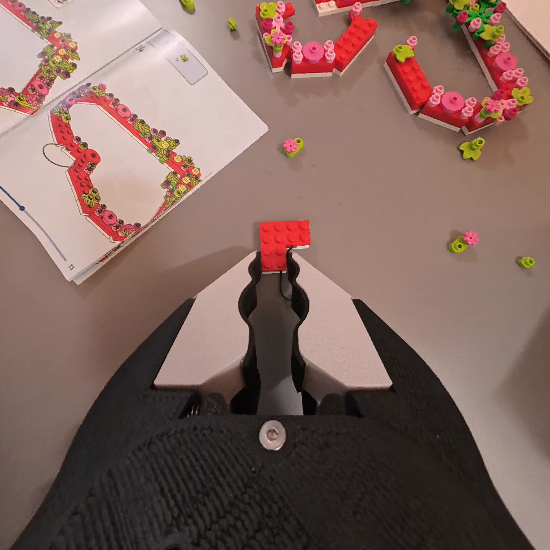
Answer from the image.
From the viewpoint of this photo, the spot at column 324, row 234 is 160 mm away.
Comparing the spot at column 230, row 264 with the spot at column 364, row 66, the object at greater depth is the spot at column 364, row 66.
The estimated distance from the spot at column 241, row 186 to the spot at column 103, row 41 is 162 mm.
